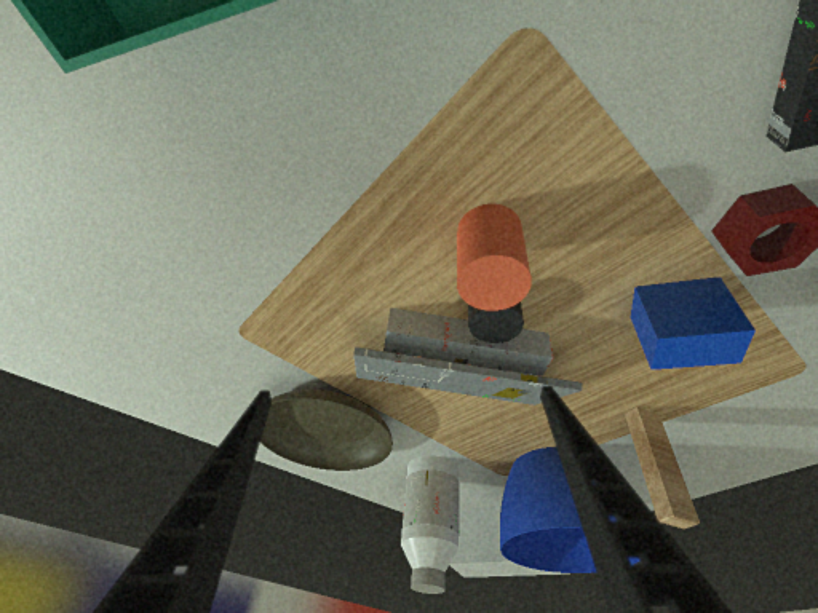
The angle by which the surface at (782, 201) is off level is 90°.
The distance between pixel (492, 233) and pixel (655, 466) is 0.231 m.
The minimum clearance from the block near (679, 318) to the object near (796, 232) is 0.017 m.
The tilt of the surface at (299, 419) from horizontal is 0°.
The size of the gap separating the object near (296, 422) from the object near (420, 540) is 0.045 m.
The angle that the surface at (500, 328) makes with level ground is 0°.
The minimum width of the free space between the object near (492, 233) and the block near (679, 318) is 0.082 m.
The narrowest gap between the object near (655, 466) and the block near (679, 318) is 0.107 m.
